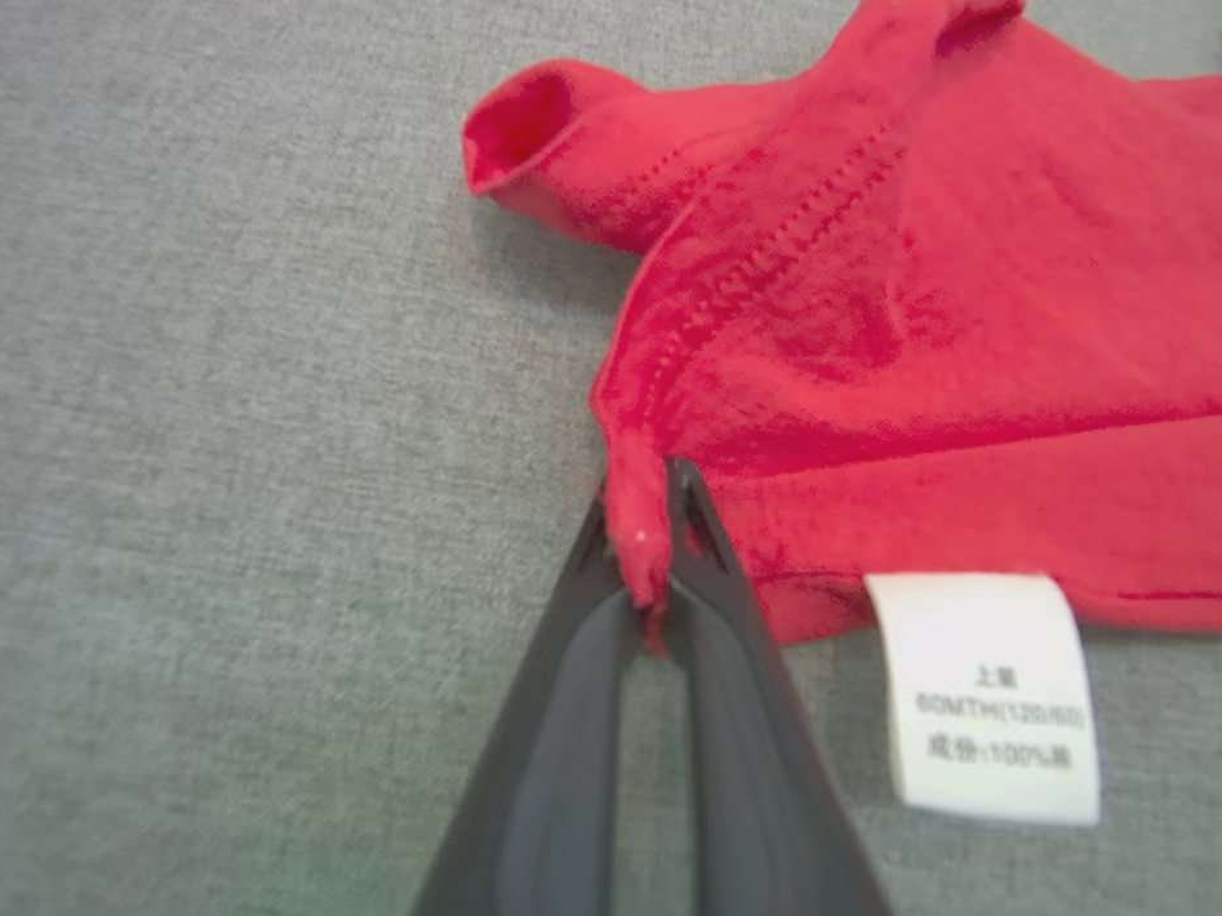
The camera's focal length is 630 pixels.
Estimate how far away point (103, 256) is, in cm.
10.4
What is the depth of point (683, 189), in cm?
9.8
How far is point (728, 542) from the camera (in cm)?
8.5
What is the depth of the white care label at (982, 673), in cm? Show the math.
Actual size: about 3.2 cm
Opposite edges: (970, 573), (1001, 821)
Size in pixels = sqrt((1001 - 970)^2 + (821 - 573)^2) = 250 px
Distance from the camera = focal length * actual size / size in pixels = 630 * 3.2 / 250 = 8.1 cm
